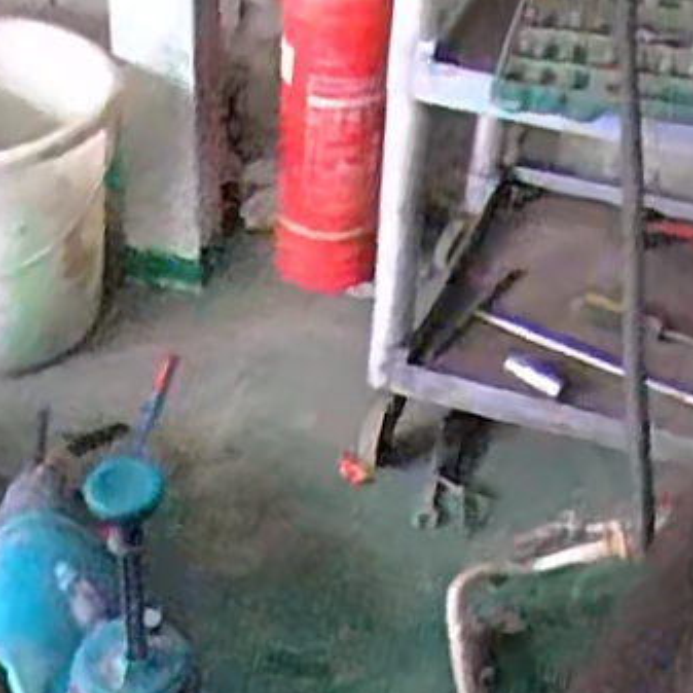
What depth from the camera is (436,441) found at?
4.619 ft

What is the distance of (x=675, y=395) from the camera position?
1363 mm

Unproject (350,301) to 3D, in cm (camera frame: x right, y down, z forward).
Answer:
(0.5, -6.0, 170.0)

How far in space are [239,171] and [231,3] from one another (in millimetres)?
288

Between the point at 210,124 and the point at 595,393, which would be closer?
the point at 595,393

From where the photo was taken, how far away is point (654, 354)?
143.1 centimetres

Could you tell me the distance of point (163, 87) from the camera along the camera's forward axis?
4.761ft

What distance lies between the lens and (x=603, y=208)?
1.887 meters

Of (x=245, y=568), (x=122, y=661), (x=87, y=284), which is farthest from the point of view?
(x=87, y=284)

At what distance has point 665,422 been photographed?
1.346m

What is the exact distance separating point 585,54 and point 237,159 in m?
0.714

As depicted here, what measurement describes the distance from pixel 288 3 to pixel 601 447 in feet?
2.035

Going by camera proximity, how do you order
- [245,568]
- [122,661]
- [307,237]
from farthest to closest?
[307,237], [245,568], [122,661]

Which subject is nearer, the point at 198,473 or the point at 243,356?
the point at 198,473

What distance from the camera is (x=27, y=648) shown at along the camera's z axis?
0.985m

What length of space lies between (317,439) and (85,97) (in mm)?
486

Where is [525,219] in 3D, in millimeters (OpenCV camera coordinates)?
(258, -184, 1855)

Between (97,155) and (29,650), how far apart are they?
0.610 metres

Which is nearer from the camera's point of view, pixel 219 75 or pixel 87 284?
pixel 87 284

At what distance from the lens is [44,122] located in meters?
1.508

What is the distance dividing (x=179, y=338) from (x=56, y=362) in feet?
0.778

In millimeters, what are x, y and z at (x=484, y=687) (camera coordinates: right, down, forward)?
(120, 296, 1143)

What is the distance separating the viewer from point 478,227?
1822 mm
